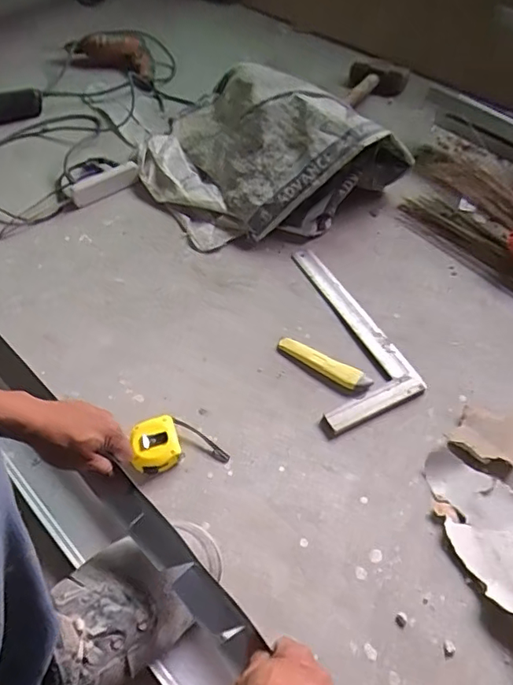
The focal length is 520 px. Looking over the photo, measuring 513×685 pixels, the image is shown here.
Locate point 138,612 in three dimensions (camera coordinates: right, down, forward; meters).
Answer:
(-0.121, 0.277, 0.536)

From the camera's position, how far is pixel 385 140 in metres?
1.039

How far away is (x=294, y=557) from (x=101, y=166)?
0.923 meters

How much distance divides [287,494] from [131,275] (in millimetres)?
496

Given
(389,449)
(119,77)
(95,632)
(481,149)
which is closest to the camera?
(95,632)

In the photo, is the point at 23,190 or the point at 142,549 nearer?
the point at 142,549

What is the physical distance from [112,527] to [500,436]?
0.538 m

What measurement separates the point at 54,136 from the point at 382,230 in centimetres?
81.3

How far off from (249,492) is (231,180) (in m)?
0.640

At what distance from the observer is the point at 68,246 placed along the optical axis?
1007 mm

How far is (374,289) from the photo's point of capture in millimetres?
921

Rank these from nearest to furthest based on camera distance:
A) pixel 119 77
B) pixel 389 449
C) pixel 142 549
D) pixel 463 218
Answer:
pixel 142 549
pixel 389 449
pixel 463 218
pixel 119 77

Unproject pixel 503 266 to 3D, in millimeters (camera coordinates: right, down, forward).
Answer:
(443, -136, 934)

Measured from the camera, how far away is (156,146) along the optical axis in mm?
1173

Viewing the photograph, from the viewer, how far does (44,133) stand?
1.260 metres

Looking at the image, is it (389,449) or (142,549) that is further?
(389,449)

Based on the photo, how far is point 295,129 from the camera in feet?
3.442

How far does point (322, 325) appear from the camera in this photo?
877mm

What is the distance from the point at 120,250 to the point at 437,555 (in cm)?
74.3

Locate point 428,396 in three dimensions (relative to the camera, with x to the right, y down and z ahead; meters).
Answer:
(0.257, 0.081, 0.780)

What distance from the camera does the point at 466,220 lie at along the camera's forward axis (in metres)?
1.038

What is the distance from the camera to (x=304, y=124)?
1.045 metres
